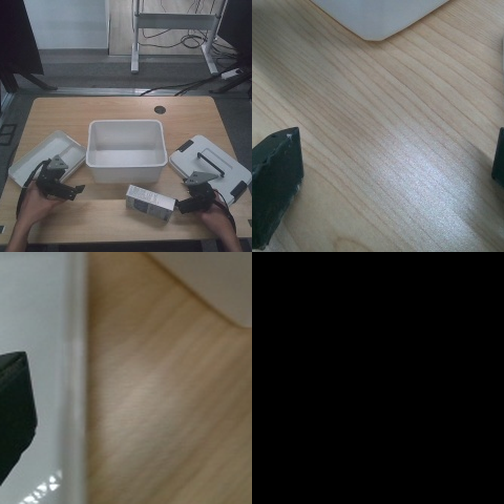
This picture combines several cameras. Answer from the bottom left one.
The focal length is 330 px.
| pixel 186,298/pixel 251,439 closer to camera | pixel 251,439 |
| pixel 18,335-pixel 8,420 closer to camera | pixel 8,420 |
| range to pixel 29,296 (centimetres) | 17.8 |
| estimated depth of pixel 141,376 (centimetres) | 15.8 |
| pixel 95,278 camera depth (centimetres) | 18.0 |
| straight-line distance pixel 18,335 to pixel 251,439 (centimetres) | 12.3 |
